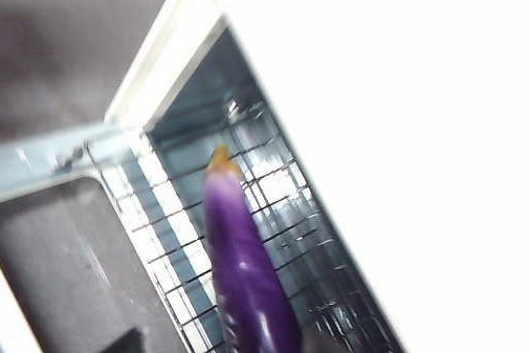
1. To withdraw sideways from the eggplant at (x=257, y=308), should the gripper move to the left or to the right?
Left.
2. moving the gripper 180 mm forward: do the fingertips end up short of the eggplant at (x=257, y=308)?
No.
